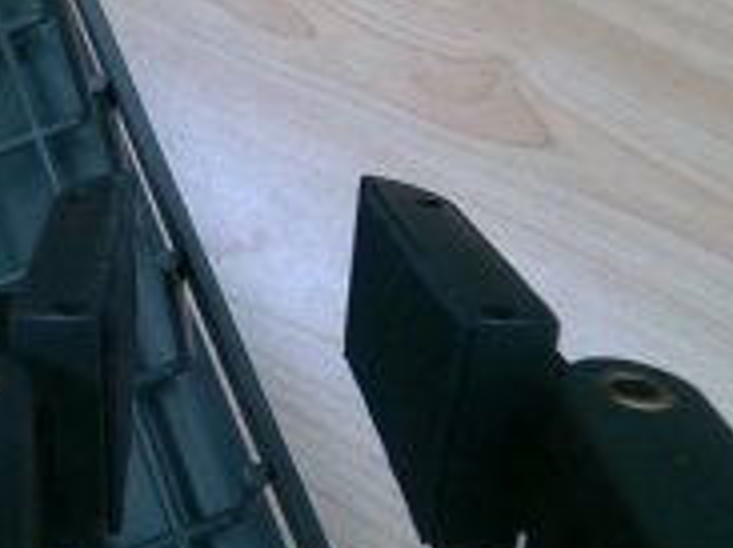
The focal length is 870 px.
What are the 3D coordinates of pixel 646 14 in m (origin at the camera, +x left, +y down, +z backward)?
(-0.073, -0.070, -0.249)

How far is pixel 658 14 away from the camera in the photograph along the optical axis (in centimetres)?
25.0

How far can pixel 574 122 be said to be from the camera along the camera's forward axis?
0.235 m

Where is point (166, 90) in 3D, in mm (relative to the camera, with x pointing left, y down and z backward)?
(53, -49, -222)

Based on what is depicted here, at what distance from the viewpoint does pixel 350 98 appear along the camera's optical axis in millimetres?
229

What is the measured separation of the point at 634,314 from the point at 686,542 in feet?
0.543

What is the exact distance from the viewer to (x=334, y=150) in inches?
8.79

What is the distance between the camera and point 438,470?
0.268 ft

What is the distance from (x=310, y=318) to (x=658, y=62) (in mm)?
116

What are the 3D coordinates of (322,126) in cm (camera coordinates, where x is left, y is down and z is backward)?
(1.2, -3.8, -22.5)

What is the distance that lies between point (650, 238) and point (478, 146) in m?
0.045

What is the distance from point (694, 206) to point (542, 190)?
0.118ft

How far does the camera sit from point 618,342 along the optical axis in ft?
0.715

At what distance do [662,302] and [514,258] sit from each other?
3.4 centimetres

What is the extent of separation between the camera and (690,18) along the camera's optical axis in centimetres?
25.1

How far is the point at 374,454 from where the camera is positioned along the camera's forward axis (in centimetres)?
20.0

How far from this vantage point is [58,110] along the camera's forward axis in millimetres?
213

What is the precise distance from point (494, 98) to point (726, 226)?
6.2 cm
